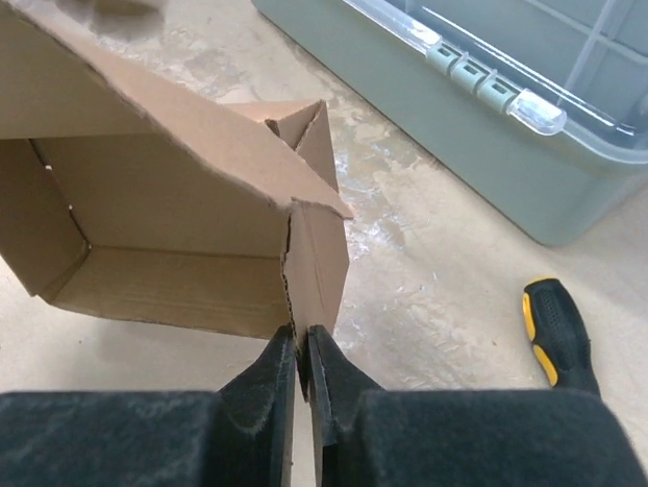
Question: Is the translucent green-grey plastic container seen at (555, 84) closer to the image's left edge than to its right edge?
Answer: no

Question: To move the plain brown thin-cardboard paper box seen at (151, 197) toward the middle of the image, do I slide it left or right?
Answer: right

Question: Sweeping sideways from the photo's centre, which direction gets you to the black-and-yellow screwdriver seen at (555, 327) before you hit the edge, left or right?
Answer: right

